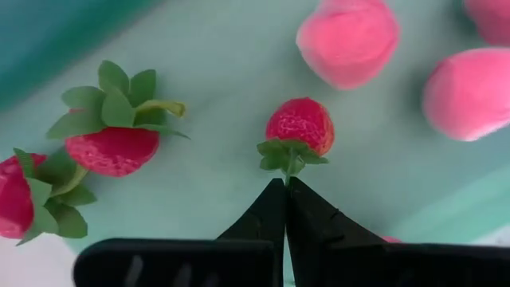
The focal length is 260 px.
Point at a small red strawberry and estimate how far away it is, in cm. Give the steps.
Position in the image: (300, 125)
Edge pixels: (267, 126), (323, 154)
Size in the image = sqrt((323 - 267)^2 + (154 - 126)^2) = 63 px
Real size ≈ 2.6 cm
Depth = focal length * real size / size in the image = 260 * 2.6 / 63 = 10.7 cm
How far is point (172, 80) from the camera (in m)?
0.111
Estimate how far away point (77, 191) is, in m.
0.104
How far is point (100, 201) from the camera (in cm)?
12.2
